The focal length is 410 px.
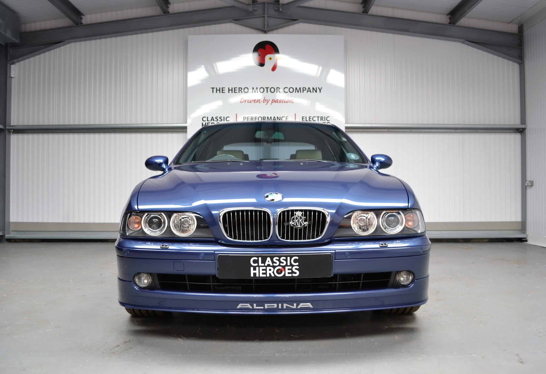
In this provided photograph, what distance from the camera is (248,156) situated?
310cm

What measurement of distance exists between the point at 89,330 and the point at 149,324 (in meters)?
0.35

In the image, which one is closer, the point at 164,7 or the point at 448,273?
the point at 448,273

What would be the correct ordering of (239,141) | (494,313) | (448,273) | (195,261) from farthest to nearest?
1. (448,273)
2. (239,141)
3. (494,313)
4. (195,261)

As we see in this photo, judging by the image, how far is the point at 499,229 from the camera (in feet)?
23.8

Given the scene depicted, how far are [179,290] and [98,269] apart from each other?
283cm

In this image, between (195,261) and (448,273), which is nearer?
(195,261)

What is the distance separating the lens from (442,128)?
23.6ft

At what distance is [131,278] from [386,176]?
1546 mm

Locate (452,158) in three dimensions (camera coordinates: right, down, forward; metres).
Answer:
(3.14, -0.50, 7.23)

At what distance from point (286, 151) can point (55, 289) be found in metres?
2.29

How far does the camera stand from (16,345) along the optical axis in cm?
219

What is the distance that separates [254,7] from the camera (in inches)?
285

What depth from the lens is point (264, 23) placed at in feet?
23.7

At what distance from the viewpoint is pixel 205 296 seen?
1980mm

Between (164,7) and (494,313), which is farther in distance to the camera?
(164,7)

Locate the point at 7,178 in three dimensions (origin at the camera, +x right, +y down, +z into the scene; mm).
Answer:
(-4704, -147, 7324)

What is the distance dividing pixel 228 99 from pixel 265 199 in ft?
17.1

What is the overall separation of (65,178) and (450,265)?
6312 millimetres

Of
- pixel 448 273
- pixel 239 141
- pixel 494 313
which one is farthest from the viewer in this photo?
pixel 448 273

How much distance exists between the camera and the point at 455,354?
6.69 ft

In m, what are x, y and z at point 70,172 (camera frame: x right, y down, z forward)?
(-3.57, -0.26, 7.27)

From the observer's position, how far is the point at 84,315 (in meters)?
2.76
